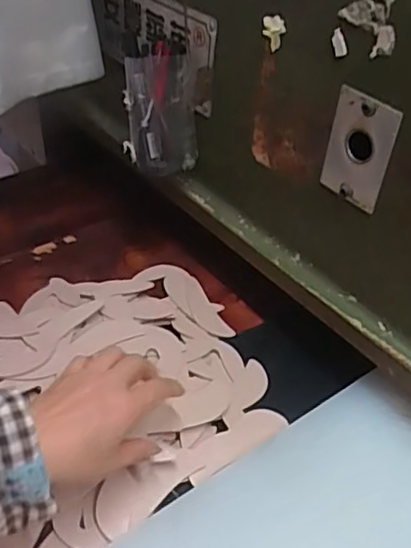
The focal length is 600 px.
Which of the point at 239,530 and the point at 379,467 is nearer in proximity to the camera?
the point at 239,530

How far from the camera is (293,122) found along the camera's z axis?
53.8 cm

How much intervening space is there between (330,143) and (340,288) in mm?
137

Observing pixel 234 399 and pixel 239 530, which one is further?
pixel 234 399

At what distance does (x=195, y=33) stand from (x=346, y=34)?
0.183 m

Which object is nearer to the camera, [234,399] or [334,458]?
[334,458]

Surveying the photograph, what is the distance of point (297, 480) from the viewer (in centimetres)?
49.1

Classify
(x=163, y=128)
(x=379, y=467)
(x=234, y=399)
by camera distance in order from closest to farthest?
(x=379, y=467) < (x=234, y=399) < (x=163, y=128)

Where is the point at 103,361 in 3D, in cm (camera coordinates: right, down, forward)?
(-7.9, 6.8, 45.9)

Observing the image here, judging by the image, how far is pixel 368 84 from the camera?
45.6cm

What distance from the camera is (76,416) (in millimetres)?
408

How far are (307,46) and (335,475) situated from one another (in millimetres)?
353

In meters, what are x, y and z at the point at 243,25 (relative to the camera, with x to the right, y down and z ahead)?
(0.033, -0.221, 0.546)

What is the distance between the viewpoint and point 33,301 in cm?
66.3

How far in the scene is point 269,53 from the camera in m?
0.534

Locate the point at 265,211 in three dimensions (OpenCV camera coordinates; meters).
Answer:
(0.061, -0.063, 0.620)

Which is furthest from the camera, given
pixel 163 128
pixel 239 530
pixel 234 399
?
pixel 163 128

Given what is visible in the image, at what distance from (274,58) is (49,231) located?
387 millimetres

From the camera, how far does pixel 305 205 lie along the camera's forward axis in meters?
0.574

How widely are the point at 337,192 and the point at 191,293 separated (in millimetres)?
231

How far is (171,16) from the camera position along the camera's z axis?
1.994ft

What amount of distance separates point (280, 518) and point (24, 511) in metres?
0.201

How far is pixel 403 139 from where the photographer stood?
0.453 m
